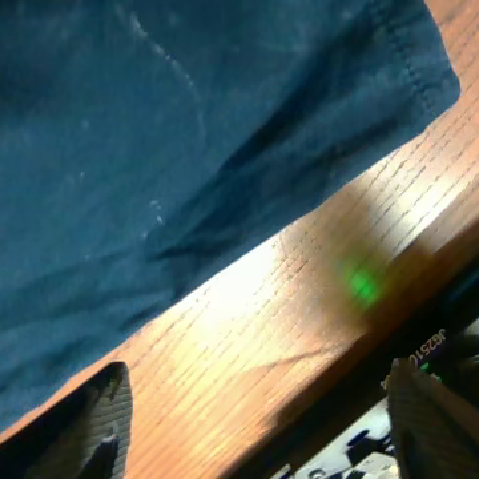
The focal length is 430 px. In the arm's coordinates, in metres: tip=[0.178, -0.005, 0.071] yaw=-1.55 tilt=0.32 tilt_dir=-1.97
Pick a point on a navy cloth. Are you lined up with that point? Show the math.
Navy cloth: pixel (88, 141)
Going straight down, the gripper lands at: (193, 218)
Error right in the picture ~ -0.031 m
Error up in the picture ~ 0.033 m
Picture right, in the arm's axes = (cos(yaw), sin(yaw)) = (cos(-1.55), sin(-1.55)) = (0.021, -1.000)
Picture up, in the arm's axes = (-sin(yaw), cos(yaw)) = (1.000, 0.021)
Move = error right * picture right + error up * picture up = -0.031 * (0.021, -1.000) + 0.033 * (1.000, 0.021) = (0.032, 0.032) m
New position = tip + move = (0.178, -0.005) + (0.032, 0.032) = (0.210, 0.027) m
Length of the move = sqrt(0.032**2 + 0.032**2) = 0.045 m
Lined up (within 0.02 m)? 0.045 >= 0.02, so no
